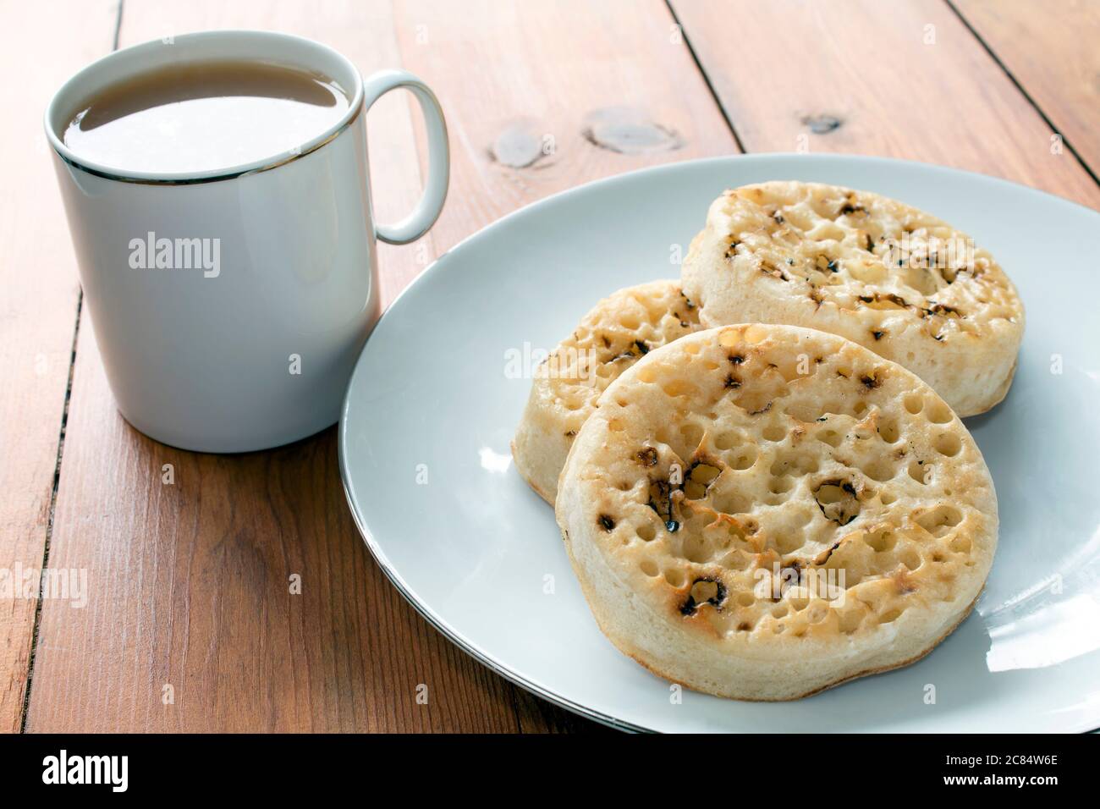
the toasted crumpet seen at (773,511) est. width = 96 mm
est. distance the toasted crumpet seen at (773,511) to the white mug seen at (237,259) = 139 mm
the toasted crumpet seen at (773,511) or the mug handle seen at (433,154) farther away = the mug handle
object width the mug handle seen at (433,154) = 25 mm
